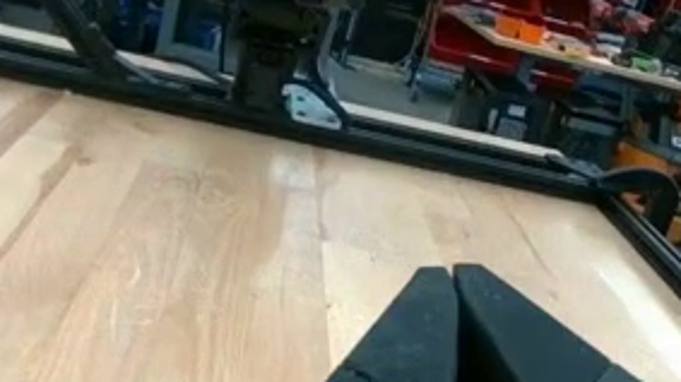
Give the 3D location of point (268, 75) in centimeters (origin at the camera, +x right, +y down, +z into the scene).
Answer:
(-6.8, -11.0, 74.1)

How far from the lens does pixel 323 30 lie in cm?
73.6

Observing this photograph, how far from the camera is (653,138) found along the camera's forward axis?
3.156m

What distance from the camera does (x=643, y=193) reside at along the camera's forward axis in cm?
86.1

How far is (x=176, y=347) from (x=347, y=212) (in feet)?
0.794

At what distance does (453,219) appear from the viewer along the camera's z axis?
669mm

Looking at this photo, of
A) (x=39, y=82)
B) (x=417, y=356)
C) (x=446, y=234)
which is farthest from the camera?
(x=39, y=82)

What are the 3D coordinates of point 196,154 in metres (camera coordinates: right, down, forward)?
(-0.120, -0.031, 0.653)

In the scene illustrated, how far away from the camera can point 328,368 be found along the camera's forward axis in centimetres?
42.4

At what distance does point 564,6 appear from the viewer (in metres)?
3.903

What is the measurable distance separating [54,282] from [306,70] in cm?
40.0

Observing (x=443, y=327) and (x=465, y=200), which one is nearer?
(x=443, y=327)

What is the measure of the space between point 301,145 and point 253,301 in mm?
296

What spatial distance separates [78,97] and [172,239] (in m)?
0.261

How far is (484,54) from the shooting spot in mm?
3504

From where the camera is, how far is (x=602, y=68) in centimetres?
306.5

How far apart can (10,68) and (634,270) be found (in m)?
0.583

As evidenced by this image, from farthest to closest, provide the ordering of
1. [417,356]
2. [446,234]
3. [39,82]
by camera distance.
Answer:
[39,82]
[446,234]
[417,356]

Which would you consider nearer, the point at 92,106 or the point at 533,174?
the point at 92,106

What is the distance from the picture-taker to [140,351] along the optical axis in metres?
0.398

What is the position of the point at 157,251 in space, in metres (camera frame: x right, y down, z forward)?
(-0.114, 0.037, 0.493)

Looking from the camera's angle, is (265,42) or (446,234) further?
(265,42)

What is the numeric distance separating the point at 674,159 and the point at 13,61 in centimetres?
287.7
